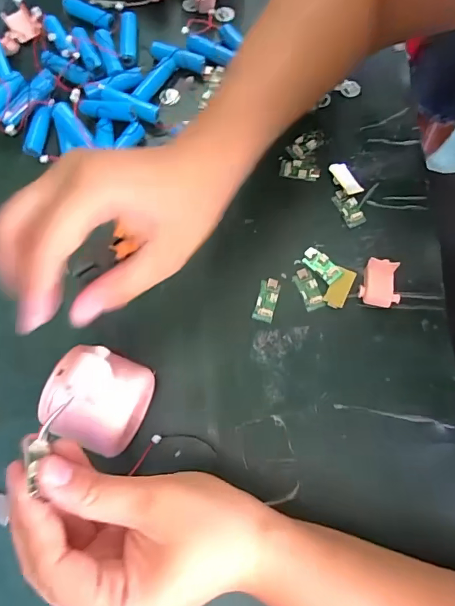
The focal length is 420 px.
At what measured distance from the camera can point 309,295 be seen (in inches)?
12.18

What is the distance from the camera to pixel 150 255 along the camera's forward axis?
207 mm

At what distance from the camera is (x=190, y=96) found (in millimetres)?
367

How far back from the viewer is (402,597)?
206 mm

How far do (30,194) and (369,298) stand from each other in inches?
9.04

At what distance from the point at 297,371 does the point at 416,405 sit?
8.5cm

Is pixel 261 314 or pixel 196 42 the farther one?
pixel 196 42

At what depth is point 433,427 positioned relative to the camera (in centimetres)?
28.6

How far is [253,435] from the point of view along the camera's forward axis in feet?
0.939

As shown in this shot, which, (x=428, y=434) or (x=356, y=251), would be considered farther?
(x=356, y=251)

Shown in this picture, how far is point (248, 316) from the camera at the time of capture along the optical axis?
12.24 inches

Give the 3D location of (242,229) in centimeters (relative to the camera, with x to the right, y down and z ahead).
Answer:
(1.2, -5.8, 33.1)

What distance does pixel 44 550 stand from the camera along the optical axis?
0.565ft

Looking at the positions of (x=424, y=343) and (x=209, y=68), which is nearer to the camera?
(x=424, y=343)

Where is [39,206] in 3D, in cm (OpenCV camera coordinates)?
(-8.6, -4.4, 18.9)

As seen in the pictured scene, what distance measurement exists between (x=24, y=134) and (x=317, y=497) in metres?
0.357

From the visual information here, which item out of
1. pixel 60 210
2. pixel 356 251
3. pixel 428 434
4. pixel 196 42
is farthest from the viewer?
pixel 196 42

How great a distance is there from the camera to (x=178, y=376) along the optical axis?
0.298m

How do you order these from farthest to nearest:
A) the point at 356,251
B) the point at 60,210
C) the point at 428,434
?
1. the point at 356,251
2. the point at 428,434
3. the point at 60,210

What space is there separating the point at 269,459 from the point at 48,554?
0.493 ft

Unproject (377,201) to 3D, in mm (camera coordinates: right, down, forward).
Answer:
(120, -82, 334)

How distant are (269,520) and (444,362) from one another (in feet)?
0.575

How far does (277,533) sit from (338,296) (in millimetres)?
168
